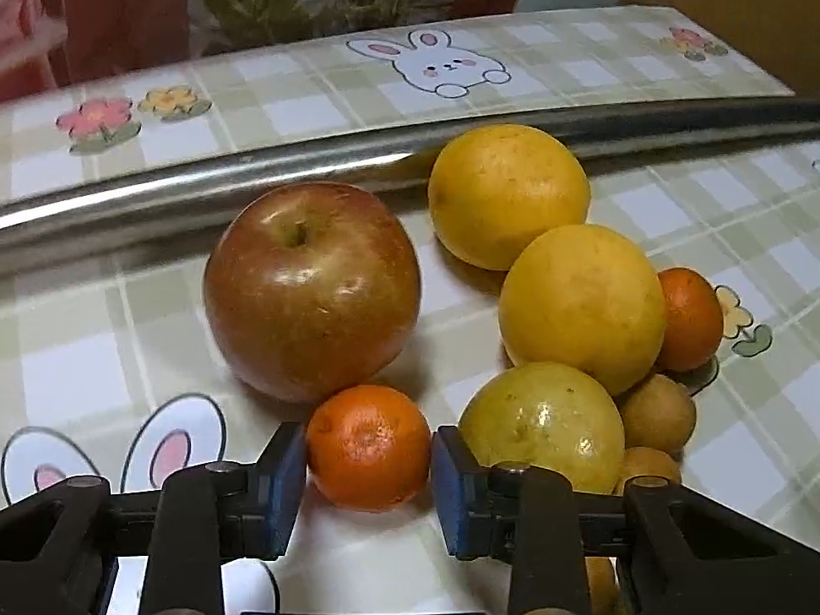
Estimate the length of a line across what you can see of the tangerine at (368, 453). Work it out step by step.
True size: about 3.4 cm
Edge pixels: (368, 384), (368, 510)
Apparent size = 510 - 384 = 126 px
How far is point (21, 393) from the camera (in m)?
0.187
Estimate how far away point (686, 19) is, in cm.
50.7
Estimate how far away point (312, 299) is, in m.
0.161
